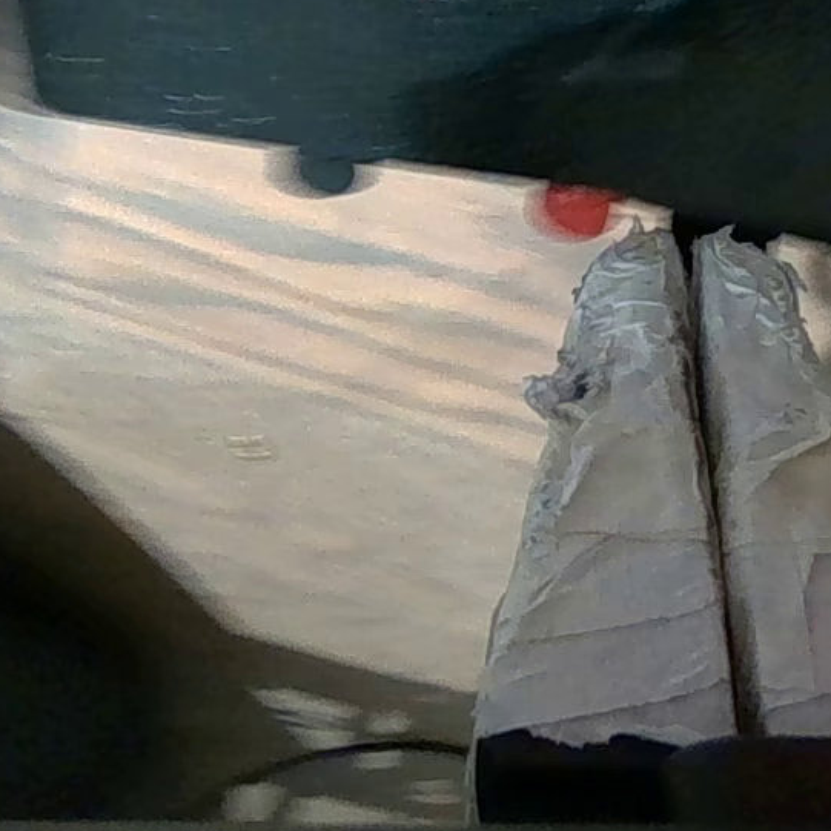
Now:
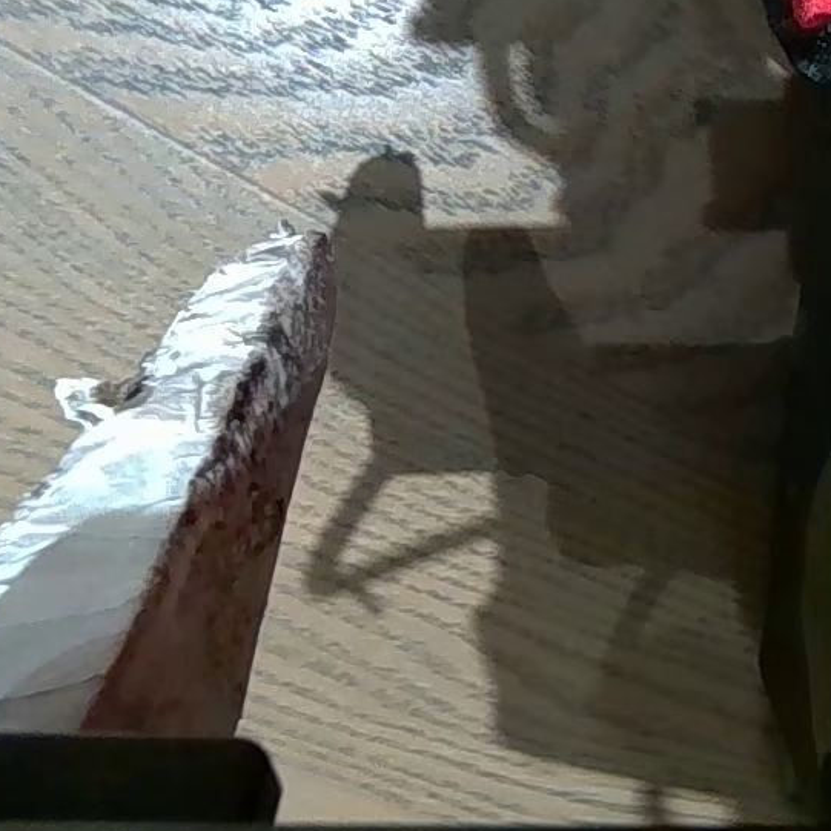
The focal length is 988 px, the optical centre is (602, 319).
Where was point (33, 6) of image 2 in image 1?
out of view
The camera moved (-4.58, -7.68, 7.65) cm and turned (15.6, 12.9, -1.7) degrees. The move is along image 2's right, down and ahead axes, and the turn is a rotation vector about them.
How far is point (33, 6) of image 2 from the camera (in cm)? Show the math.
Same point in image 1: out of view, so can't triangulate
Estimated depth ≈ 17.4 cm
